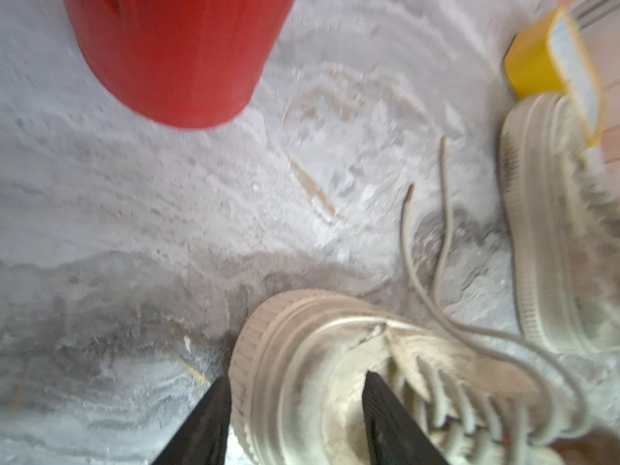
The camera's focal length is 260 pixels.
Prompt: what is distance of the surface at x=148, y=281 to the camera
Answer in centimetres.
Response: I'd estimate 12.1 centimetres.

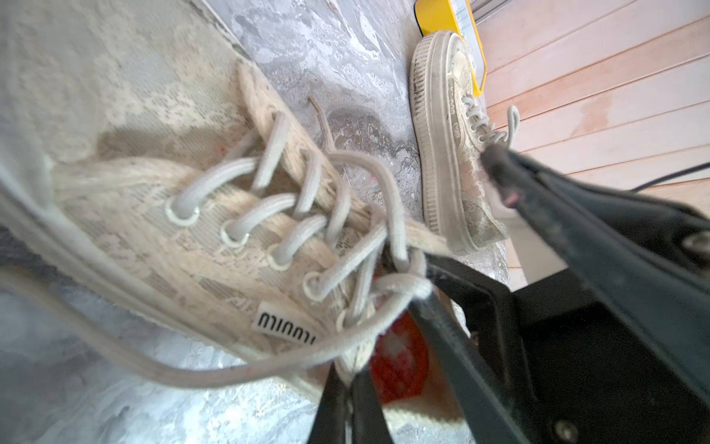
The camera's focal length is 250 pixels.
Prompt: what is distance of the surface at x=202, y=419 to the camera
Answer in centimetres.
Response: I'd estimate 11.6 centimetres.

